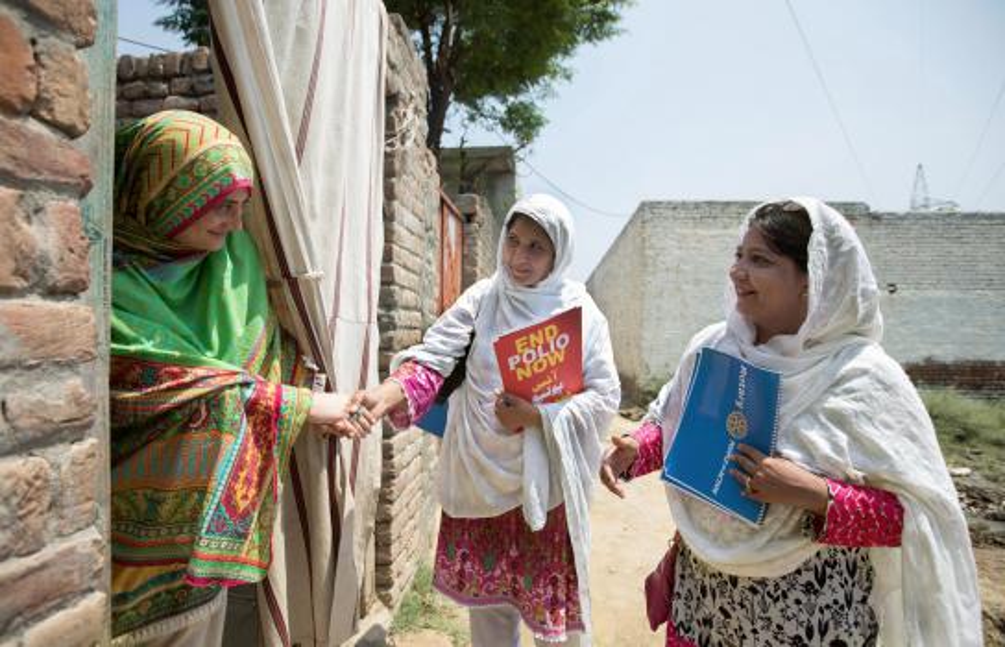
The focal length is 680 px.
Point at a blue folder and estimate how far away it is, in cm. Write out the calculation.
Position in the image: (721, 429)
Edge pixels: (710, 503), (736, 357)
Size in pixels = sqrt((736 - 710)^2 + (503 - 357)^2) = 148 px
Real size ≈ 28.0 cm
Depth = focal length * real size / size in pixels = 680 * 28.0 / 148 = 128.6 cm
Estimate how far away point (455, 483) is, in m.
1.701
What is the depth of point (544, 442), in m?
1.617
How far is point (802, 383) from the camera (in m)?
1.262
